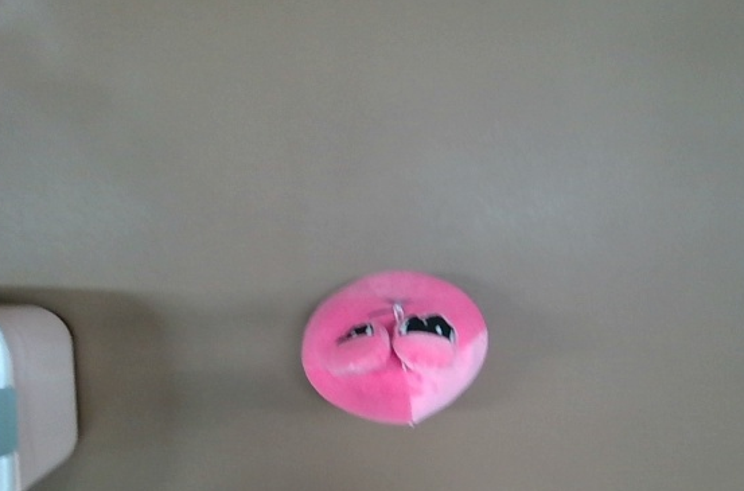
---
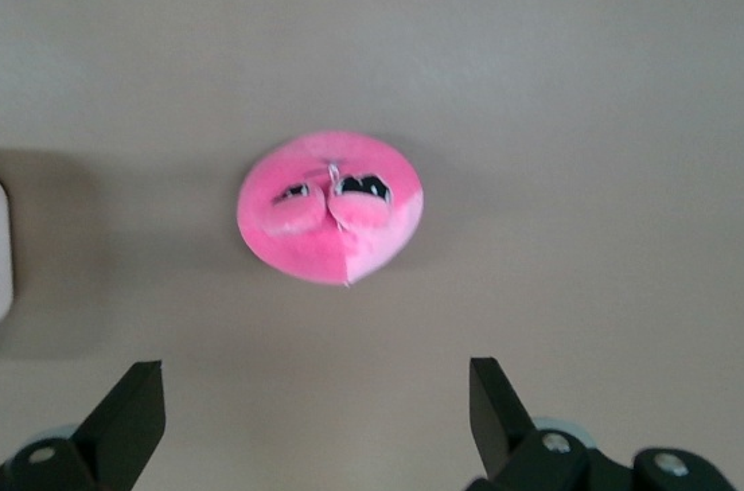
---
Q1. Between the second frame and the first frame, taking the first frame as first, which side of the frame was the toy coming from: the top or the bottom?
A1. the bottom

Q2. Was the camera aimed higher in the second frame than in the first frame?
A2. no

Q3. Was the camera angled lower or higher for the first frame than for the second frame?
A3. higher

